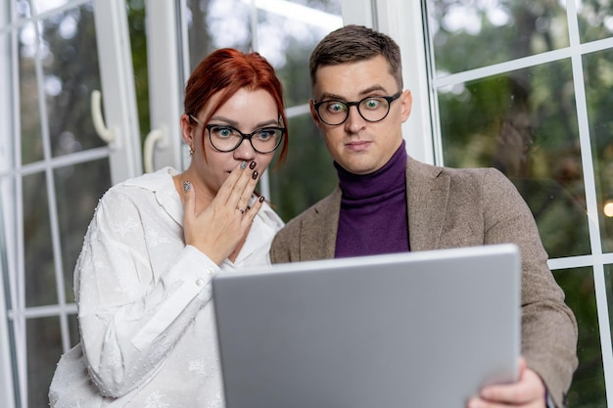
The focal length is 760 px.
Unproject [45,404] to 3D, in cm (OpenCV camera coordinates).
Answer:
(-101, 78, 293)

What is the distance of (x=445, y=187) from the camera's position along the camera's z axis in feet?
5.50

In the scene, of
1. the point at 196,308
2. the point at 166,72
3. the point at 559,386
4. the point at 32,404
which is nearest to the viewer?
the point at 559,386

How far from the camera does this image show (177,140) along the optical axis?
2.42 meters

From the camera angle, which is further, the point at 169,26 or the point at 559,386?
the point at 169,26

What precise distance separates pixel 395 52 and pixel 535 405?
3.11 feet

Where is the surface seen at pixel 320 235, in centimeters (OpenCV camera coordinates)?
(3, 8, 182)

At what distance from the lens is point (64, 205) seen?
111 inches

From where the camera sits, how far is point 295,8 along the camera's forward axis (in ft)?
7.27

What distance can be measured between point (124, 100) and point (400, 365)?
182cm

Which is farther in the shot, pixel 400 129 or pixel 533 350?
pixel 400 129

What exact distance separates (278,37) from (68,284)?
1.27 m

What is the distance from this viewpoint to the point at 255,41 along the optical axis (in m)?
2.31

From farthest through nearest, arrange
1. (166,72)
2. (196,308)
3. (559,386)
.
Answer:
(166,72)
(196,308)
(559,386)

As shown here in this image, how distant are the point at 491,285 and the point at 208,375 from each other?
0.91 meters

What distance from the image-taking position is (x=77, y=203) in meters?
2.79

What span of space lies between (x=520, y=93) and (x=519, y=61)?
0.08 m

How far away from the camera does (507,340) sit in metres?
0.96

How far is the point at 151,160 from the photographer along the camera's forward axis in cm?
242

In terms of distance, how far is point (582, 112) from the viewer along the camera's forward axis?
1679mm

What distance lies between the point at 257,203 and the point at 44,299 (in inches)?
58.4

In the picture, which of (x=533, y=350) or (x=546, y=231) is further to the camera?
(x=546, y=231)

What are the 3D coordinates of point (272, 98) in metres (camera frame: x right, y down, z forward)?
(-0.08, -0.25, 1.79)
